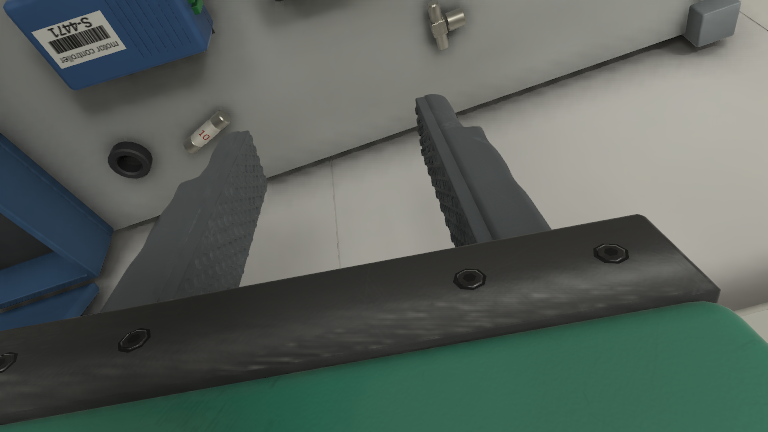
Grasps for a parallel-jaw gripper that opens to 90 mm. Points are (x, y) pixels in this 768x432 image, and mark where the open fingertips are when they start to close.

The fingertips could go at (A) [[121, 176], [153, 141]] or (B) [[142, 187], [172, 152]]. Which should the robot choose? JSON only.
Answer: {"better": "A", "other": "slips"}

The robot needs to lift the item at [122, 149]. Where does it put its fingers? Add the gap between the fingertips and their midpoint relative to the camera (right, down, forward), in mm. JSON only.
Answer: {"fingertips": [[98, 145], [163, 167]], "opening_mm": 57, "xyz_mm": [-237, -56, 451]}

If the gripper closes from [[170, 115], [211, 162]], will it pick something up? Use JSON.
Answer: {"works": true}

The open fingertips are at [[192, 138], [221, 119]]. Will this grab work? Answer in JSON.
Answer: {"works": false, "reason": "too_narrow"}

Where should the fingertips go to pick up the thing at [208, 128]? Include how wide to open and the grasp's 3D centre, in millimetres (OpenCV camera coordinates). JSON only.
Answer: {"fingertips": [[190, 116], [223, 140]], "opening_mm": 36, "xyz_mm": [-162, -80, 440]}

